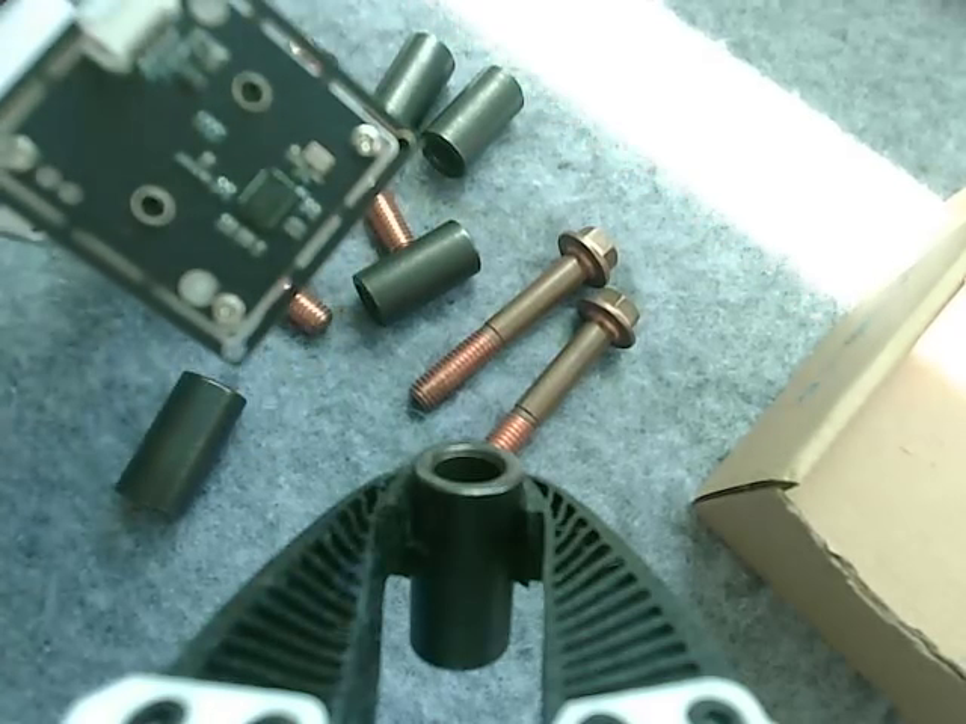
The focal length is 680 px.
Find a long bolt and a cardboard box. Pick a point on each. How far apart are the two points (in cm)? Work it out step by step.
Long bolt: pixel (589, 252), depth: about 20.1 cm
Cardboard box: pixel (839, 496), depth: about 20.4 cm
Difference across the image: about 10.4 cm
Depth difference = 20.4 - 20.1 = 0.3 cm
Distance = sqrt(difference across the image^2 + depth difference^2) = sqrt(10.4^2 + 0.3^2) = 10.4 cm
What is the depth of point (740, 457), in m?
0.187
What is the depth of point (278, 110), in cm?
11.2
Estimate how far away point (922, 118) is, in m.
0.257
